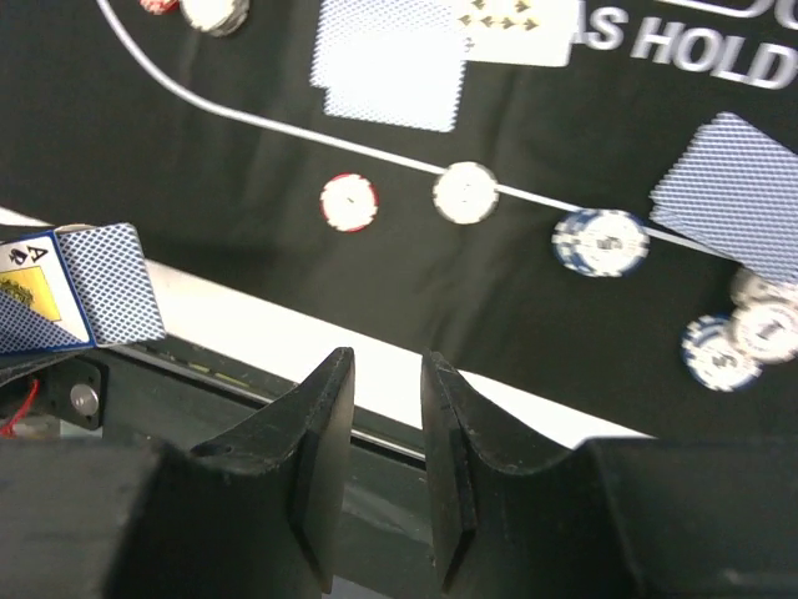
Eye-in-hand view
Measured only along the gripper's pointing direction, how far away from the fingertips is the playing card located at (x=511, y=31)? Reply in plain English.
About 0.232 meters.
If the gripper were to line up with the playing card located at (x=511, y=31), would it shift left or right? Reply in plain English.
right
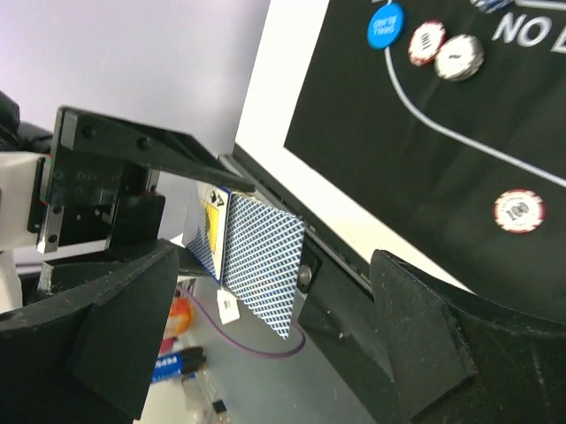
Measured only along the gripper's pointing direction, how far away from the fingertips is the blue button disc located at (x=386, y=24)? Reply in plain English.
About 0.363 meters.
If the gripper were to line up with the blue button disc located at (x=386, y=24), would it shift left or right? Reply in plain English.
right
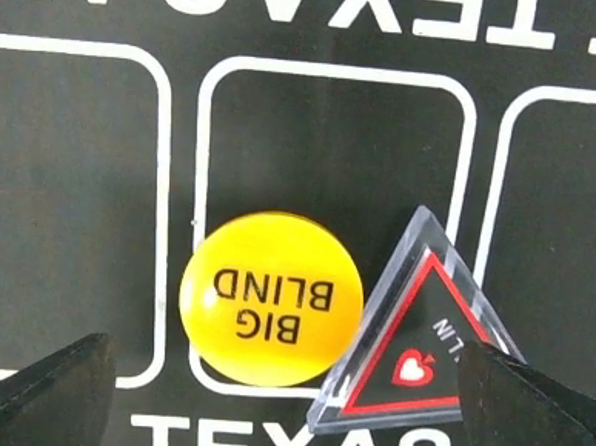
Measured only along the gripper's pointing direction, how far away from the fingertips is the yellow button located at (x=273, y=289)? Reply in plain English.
About 0.020 meters.
